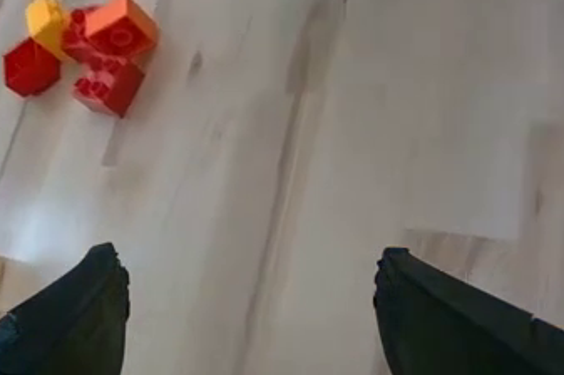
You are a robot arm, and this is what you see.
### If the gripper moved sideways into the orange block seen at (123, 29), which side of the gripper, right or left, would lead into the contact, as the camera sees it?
left

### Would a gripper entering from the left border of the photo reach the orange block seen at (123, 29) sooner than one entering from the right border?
yes

